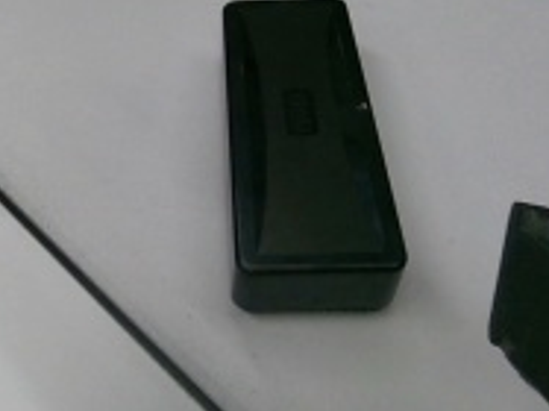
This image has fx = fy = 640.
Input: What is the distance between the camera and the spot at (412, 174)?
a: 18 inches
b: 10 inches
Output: b
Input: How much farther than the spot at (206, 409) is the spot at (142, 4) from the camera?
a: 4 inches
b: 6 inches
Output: a
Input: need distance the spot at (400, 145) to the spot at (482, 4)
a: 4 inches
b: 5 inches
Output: a
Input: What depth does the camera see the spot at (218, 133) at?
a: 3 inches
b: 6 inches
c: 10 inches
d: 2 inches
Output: c
